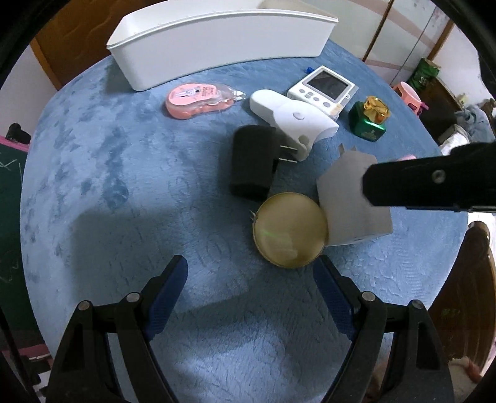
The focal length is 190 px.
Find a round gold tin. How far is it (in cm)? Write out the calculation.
Location: (290, 229)
Opposite edges: (267, 260), (311, 199)
Apparent size = √((311 - 267)² + (260 - 199)²) = 75 px
True size ≈ 5.1 cm
Distance = focal length · true size / apparent size = 190 · 5.1 / 75 = 12.9 cm
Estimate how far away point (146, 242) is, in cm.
12.7
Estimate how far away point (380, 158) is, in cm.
16.4
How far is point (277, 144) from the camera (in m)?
0.132
